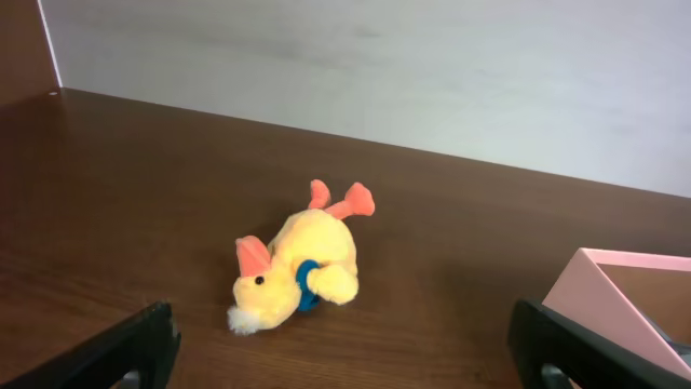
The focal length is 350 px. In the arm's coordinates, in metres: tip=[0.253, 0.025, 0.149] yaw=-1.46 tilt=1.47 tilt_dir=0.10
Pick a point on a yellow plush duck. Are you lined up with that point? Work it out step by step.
Yellow plush duck: at (298, 270)
Going straight down, the gripper lands: below the picture
Error right in the picture ≈ -0.019 m
Error up in the picture ≈ 0.135 m
Picture right, in the arm's axes = (cos(yaw), sin(yaw)) = (cos(-1.46), sin(-1.46)) = (0.111, -0.994)
Picture up, in the arm's axes = (-sin(yaw), cos(yaw)) = (0.994, 0.111)
Move = error right × picture right + error up × picture up = -0.019 × (0.111, -0.994) + 0.135 × (0.994, 0.111) = (0.132, 0.034) m
Target = tip + move = (0.253, 0.025) + (0.132, 0.034) = (0.385, 0.059) m
Length of the move = √(0.132² + 0.034²) = 0.136 m
Lined up (within 0.02 m)? 0.136 ≥ 0.02, so no
